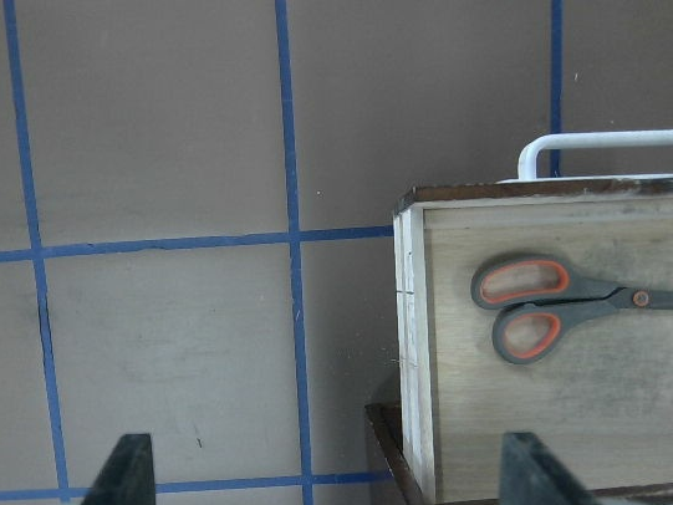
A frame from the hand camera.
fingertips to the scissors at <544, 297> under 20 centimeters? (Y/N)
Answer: N
